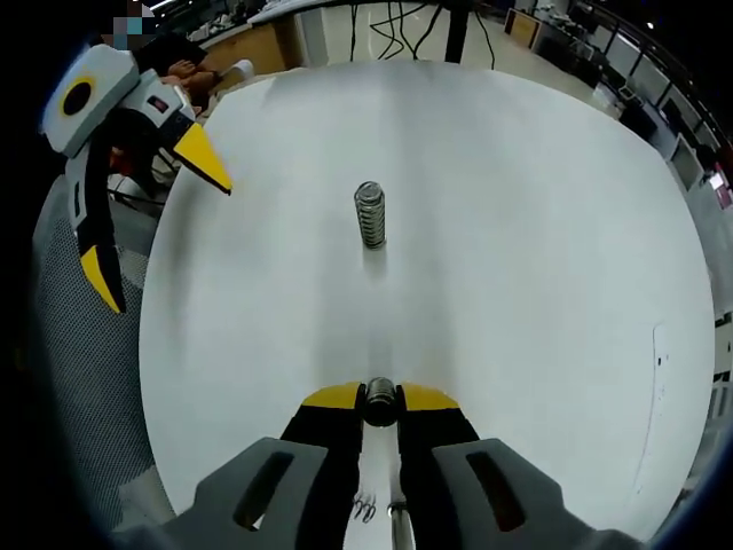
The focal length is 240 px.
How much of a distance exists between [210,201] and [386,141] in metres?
0.182

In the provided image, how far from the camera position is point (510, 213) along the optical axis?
0.571 feet

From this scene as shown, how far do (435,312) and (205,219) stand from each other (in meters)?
0.219

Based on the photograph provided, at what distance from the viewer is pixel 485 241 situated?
167 mm

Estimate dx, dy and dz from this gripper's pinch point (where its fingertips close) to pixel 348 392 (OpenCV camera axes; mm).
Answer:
(-16, -12, -27)

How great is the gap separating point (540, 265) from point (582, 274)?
5.3 centimetres

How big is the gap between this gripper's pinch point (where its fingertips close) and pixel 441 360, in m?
0.043

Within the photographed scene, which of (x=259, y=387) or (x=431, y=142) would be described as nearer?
(x=259, y=387)

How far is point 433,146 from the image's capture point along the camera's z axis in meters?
0.197

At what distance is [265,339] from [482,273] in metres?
0.159

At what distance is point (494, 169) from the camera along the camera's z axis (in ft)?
0.618

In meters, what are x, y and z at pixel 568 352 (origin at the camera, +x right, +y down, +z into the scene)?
(0.150, 0.056, 0.139)

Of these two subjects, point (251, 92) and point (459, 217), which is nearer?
point (459, 217)

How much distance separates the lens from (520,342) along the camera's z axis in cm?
14.5

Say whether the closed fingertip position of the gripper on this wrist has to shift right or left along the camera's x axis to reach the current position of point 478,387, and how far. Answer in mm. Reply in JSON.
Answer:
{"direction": "right", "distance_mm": 63}

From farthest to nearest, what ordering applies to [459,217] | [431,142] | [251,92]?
[251,92] > [431,142] > [459,217]

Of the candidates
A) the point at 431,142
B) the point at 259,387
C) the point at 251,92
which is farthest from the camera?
the point at 251,92

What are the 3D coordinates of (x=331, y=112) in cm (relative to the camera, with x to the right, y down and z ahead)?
(-4.9, -18.5, 21.9)

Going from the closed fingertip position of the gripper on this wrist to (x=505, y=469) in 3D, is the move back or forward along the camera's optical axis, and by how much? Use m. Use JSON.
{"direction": "back", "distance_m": 0.084}

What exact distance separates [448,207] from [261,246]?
14.8cm

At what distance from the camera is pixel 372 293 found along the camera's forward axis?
15.9 cm

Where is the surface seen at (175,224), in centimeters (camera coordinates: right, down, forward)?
(-21.3, -5.9, 18.8)

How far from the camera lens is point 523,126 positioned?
21.1cm

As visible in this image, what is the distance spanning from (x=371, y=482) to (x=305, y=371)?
91 millimetres

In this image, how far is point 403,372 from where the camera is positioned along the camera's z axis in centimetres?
14.3

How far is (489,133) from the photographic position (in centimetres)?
20.4

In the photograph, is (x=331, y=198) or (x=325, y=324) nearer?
(x=325, y=324)
